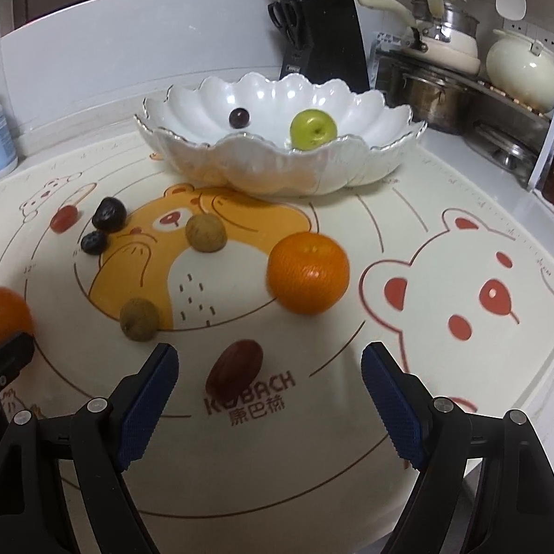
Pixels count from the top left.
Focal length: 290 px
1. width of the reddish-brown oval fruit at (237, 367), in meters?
0.019 m
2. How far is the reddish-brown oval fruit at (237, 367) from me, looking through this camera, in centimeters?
12.5 cm
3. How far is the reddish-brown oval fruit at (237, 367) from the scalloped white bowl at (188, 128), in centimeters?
28.6 cm
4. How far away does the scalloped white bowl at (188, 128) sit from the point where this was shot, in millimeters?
303 mm
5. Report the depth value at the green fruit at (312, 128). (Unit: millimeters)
255 mm
